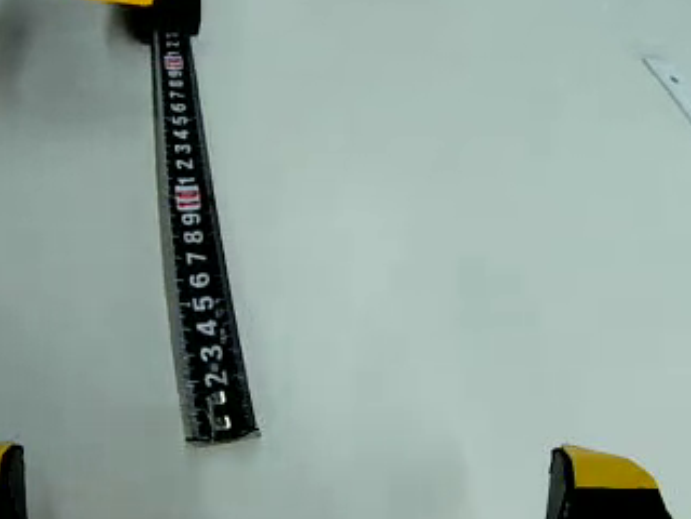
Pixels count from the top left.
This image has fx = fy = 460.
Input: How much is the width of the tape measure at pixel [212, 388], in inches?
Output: 0.9 inches
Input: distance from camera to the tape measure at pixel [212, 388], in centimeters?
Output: 15.2 centimeters
